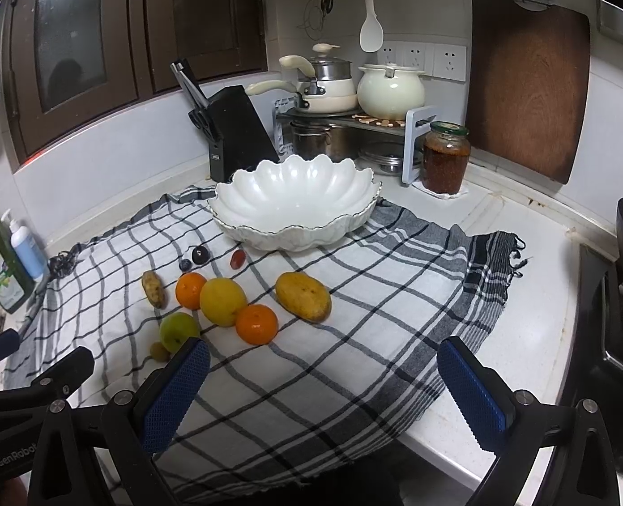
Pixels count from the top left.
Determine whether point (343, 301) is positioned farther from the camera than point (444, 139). No.
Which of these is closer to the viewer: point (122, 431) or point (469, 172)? Point (122, 431) is nearer.
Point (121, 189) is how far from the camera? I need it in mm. 560 mm, roughly.
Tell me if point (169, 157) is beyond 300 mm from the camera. Yes.
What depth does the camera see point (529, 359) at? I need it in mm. It's roughly 233 mm from the lens.
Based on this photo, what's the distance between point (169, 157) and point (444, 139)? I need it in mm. approx 647 mm
